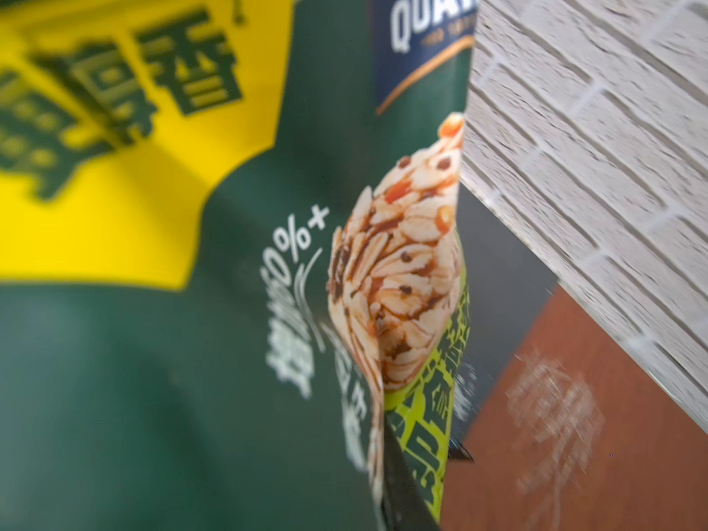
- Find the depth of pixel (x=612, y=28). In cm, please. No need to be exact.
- about 35 centimetres
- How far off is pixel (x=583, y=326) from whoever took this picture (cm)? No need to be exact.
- about 48 centimetres
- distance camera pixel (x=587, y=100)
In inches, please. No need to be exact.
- about 16 inches
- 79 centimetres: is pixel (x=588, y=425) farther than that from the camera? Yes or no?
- no
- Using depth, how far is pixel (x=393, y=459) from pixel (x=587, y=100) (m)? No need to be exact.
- about 0.51 metres
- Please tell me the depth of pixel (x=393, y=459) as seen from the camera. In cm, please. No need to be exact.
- about 7 centimetres
